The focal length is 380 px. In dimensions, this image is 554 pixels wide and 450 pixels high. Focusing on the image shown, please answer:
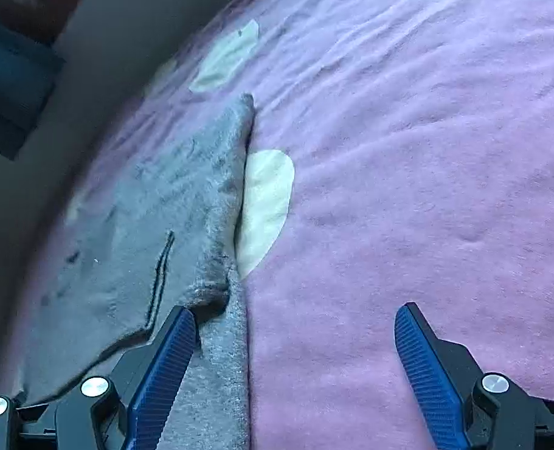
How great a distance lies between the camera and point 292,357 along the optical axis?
0.14 meters

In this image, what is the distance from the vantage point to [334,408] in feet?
0.38

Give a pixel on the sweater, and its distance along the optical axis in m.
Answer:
(170, 199), 0.280 m

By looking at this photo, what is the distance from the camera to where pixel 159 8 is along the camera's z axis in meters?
0.57

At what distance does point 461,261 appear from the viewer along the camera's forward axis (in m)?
0.11

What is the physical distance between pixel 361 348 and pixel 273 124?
0.551ft

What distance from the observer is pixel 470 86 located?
14.1 cm

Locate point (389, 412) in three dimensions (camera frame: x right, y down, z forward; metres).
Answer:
(0.035, 0.059, 0.103)

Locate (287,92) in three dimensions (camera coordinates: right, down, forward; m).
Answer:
(0.007, -0.094, 0.253)

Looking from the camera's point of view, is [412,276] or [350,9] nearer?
[412,276]

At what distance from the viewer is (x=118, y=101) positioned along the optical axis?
71.6 centimetres

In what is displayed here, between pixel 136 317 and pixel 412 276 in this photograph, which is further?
pixel 136 317

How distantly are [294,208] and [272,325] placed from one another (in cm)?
6.0

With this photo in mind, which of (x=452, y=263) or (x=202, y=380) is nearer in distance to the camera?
(x=452, y=263)

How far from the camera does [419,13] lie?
0.19 m

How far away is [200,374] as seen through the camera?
0.17 m

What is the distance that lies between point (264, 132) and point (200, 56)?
0.897 feet

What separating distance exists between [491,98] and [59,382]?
1.273ft

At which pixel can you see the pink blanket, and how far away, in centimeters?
(474,114), 13.3 centimeters
